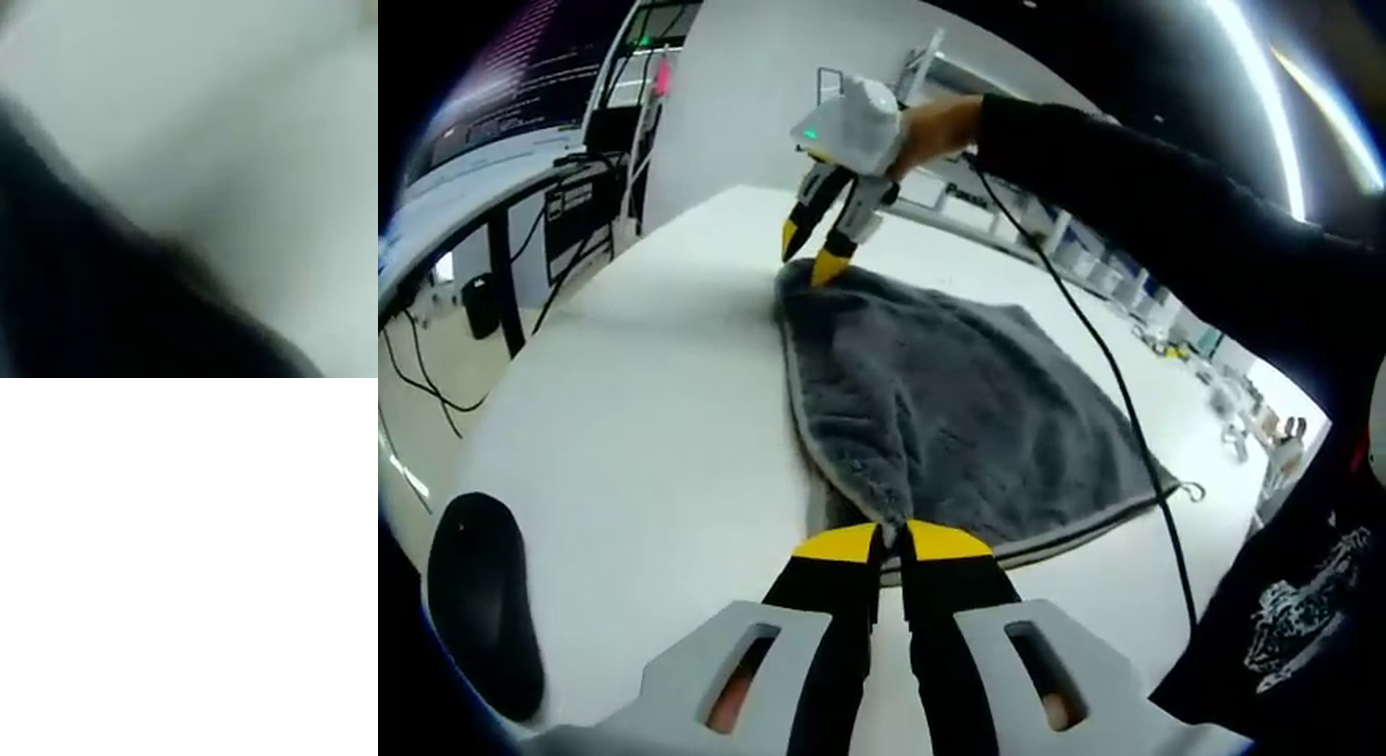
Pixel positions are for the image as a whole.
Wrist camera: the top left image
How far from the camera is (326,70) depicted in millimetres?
165

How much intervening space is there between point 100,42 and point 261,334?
181 millimetres

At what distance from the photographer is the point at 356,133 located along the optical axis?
150 mm

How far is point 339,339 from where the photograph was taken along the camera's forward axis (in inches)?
4.61

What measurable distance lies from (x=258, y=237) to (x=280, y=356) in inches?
1.94

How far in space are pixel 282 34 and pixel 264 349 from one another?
0.547 ft

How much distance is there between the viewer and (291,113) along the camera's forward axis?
0.512 ft

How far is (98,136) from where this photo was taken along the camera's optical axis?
16.1 centimetres

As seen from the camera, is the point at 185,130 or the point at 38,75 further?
the point at 38,75

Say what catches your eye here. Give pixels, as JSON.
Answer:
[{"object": "towel", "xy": [28, 343]}]

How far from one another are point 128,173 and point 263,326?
0.088 metres

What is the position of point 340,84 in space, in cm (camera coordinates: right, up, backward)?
(7.6, 5.9, -16.1)

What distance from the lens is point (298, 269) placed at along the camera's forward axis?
129 millimetres

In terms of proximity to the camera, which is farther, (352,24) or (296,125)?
(352,24)

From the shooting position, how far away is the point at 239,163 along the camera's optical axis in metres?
0.148

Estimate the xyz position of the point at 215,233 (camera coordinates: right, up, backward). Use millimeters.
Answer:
(11, -18, -138)

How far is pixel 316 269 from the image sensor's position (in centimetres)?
12.9

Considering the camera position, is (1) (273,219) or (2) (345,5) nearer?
(1) (273,219)
